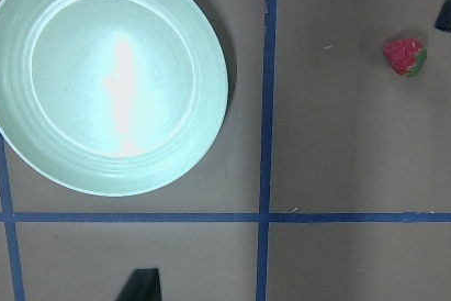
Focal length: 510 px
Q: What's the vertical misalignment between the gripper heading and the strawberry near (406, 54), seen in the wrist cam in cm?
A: Move 6.2 centimetres up.
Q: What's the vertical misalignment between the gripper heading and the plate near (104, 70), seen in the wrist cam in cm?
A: Move 4.8 centimetres up.
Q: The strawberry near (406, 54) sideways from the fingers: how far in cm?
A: 8.9 centimetres right or so.
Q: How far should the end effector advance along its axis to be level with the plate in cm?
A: 28.8 centimetres ahead.
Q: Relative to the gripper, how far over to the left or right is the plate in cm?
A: About 16.4 centimetres left.
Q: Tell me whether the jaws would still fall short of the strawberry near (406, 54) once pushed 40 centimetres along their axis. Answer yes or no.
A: no
